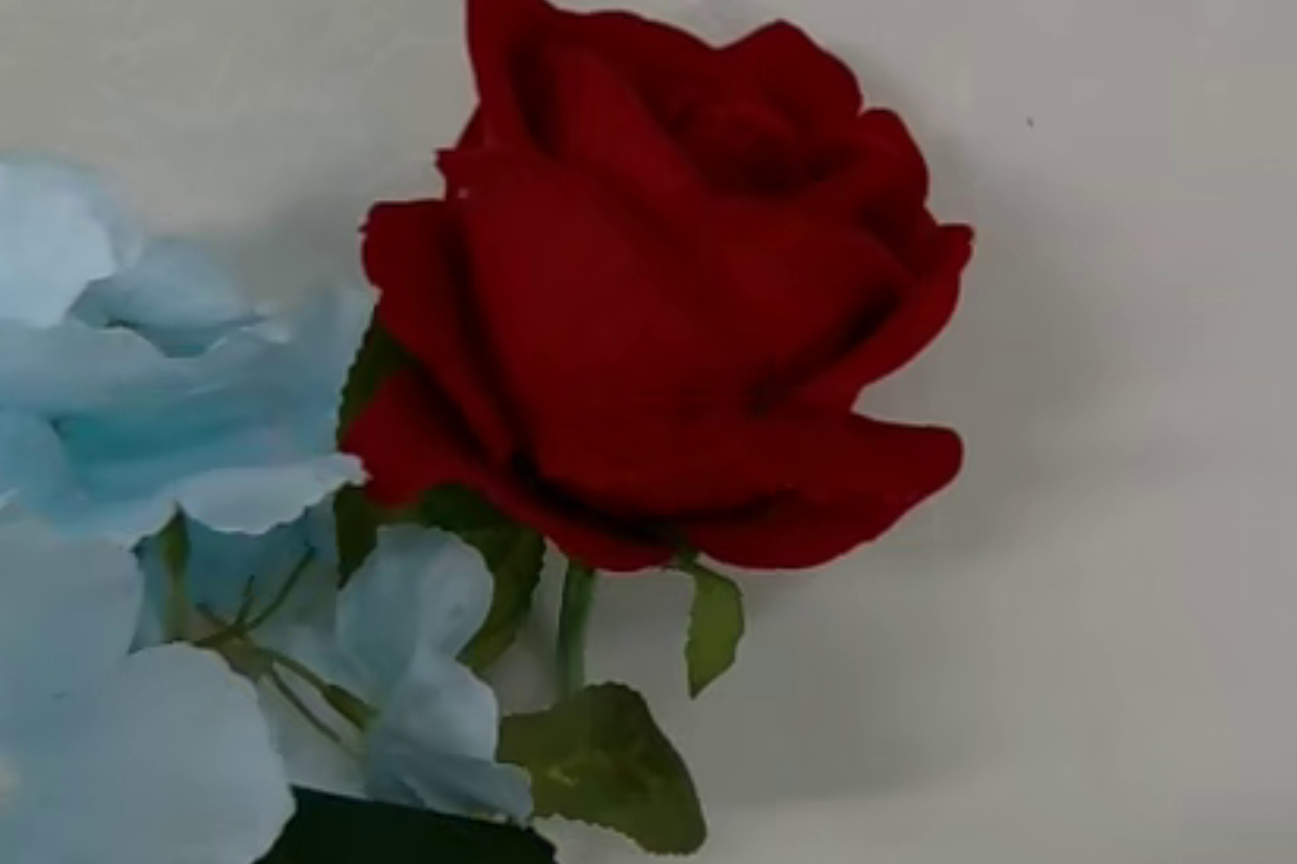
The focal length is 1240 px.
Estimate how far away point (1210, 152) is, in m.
0.19
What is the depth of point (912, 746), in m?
0.23
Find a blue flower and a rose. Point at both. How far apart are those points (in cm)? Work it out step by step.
Blue flower: pixel (73, 761), depth ≈ 13.1 cm
Rose: pixel (629, 293), depth ≈ 14.9 cm
Offset across the image ≈ 7.9 cm
Depth offset = 14.9 - 13.1 = 1.8 cm
Distance = √(offset across the image² + depth offset²) = √(7.9² + 1.8²) = 8.1 cm
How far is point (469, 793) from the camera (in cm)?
16.3
